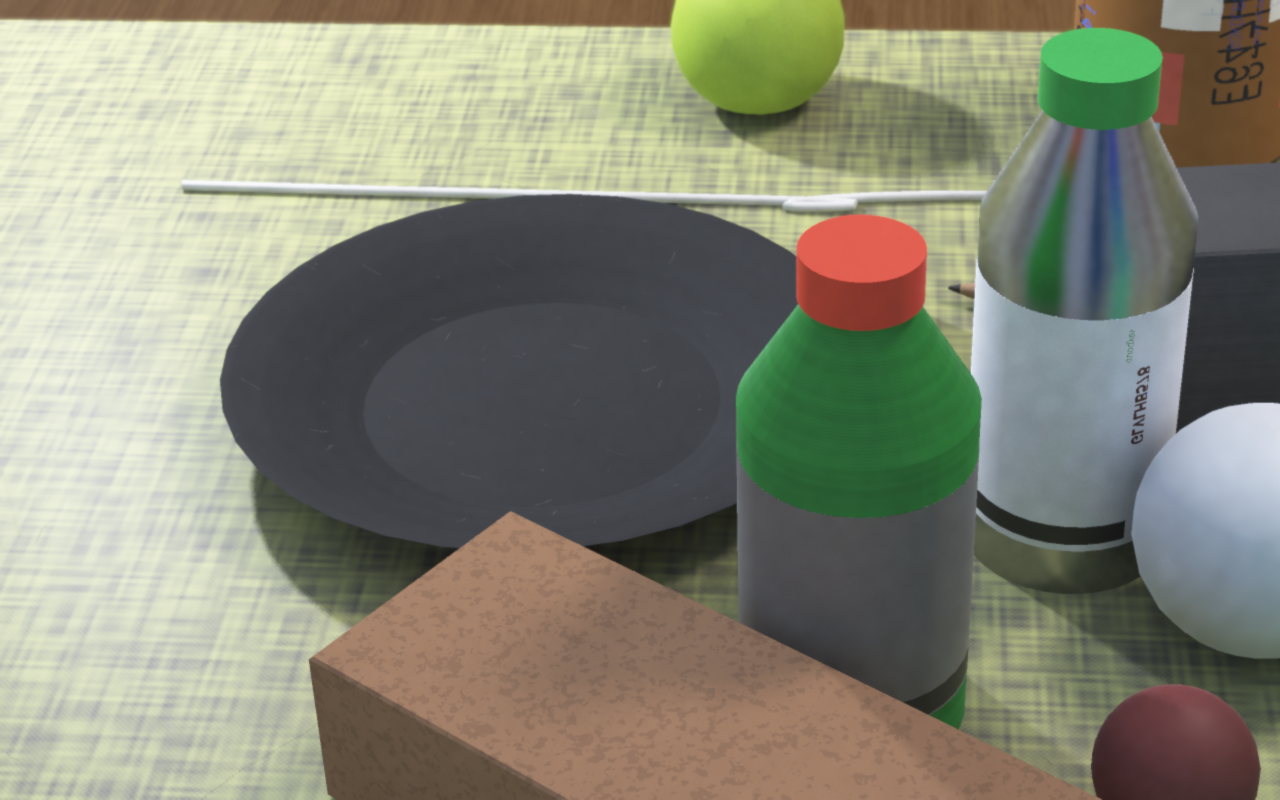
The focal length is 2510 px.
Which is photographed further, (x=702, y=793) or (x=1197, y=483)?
(x=1197, y=483)

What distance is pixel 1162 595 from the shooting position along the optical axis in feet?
2.13

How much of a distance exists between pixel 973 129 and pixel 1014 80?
41 millimetres

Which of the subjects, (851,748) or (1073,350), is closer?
(851,748)

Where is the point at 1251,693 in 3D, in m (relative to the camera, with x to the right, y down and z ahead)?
(0.159, 0.076, 0.655)

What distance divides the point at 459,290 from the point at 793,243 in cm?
11.6

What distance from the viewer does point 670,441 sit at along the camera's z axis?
29.46 inches

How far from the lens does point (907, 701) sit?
62.2cm

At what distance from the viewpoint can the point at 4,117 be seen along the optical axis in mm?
939

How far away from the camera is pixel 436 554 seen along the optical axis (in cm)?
71.4

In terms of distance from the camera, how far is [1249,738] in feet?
1.95

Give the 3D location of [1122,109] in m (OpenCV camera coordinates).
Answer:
(0.119, -0.072, 0.620)

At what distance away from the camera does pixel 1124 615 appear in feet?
2.24

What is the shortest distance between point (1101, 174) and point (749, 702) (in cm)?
16.0

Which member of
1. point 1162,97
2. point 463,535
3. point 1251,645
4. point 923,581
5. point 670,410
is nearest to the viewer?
point 923,581

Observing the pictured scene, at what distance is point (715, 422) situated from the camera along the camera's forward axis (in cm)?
75.5

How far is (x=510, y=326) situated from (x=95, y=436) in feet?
0.44
